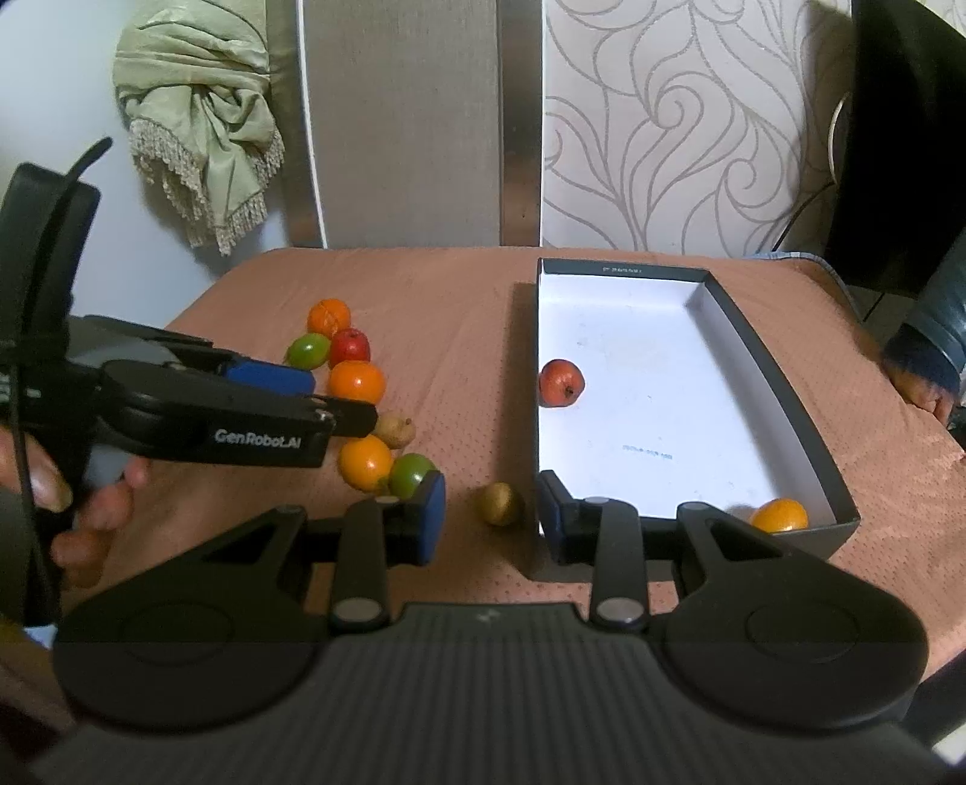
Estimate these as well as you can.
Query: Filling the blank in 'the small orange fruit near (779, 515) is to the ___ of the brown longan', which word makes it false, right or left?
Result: left
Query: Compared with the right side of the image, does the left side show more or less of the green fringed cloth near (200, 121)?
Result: more
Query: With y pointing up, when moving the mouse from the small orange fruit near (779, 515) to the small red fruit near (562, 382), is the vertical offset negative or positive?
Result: positive
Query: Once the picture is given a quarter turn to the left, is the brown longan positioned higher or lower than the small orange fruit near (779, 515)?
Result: lower
